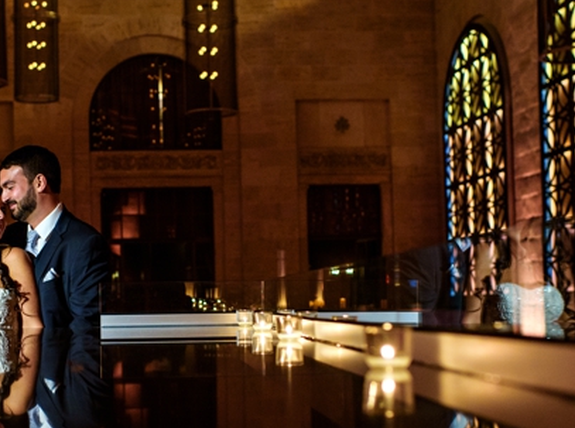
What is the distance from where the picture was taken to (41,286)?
169 inches

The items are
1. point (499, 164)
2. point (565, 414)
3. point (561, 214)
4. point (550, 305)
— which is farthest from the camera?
point (499, 164)

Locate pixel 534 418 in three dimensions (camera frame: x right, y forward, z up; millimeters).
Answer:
(363, 1533, -303)

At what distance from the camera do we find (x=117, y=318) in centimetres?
645

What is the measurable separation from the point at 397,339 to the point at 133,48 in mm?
19508

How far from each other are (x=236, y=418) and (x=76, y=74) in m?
20.8

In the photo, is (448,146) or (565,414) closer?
(565,414)

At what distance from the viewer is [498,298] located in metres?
3.95

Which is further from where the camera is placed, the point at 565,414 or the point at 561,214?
the point at 561,214

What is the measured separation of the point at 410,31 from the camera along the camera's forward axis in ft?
74.9

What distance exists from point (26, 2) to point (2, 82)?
4082 millimetres

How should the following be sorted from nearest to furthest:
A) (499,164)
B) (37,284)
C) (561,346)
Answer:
1. (561,346)
2. (37,284)
3. (499,164)

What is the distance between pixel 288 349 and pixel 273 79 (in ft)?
61.7

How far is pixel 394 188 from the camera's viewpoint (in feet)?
73.7

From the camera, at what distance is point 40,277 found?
4257 millimetres

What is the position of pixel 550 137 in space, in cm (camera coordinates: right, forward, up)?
(443, 1806, 127)

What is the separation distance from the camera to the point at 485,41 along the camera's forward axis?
810 inches

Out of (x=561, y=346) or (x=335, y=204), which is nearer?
(x=561, y=346)

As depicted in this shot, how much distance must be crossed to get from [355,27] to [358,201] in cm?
373

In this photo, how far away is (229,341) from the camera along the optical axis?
188 inches

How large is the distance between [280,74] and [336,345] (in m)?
18.6

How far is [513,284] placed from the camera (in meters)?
3.82

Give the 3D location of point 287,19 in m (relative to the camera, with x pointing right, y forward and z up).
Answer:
(-0.03, 22.31, 4.13)
